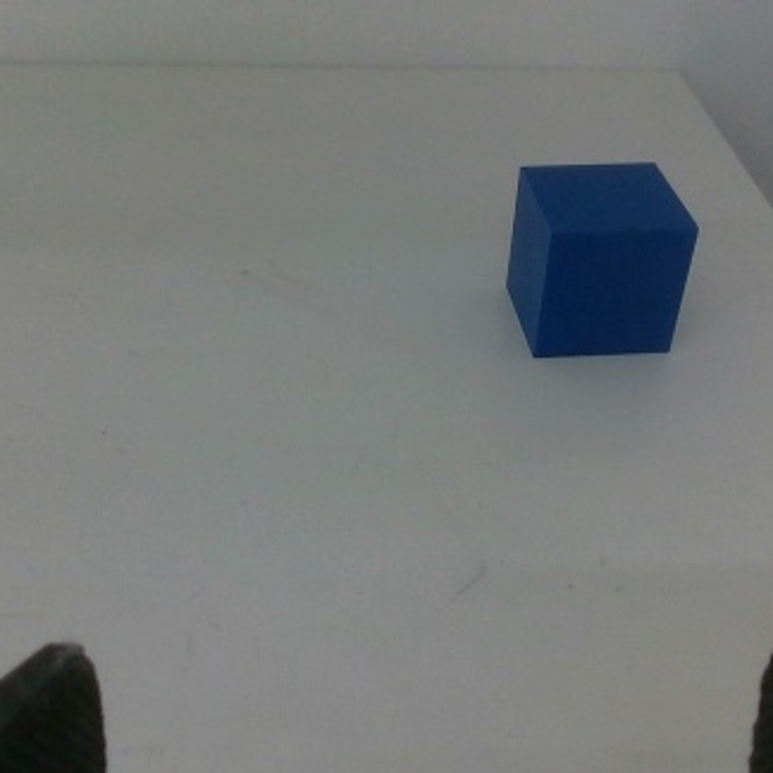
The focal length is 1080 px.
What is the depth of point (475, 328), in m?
0.403
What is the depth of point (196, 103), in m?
0.562
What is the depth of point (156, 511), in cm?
32.1
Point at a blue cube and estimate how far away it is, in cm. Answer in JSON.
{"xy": [602, 246], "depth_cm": 35.5}
